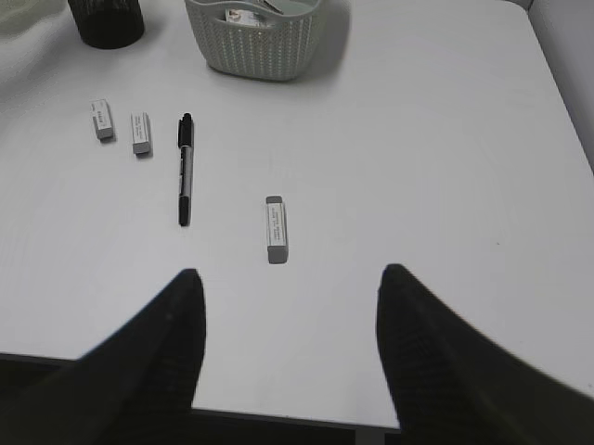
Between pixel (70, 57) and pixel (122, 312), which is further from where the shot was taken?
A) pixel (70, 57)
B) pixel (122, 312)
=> A)
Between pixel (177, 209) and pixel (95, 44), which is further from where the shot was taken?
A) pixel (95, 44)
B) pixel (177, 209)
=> A)
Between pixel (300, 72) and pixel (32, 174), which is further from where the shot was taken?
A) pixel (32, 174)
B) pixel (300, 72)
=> B)
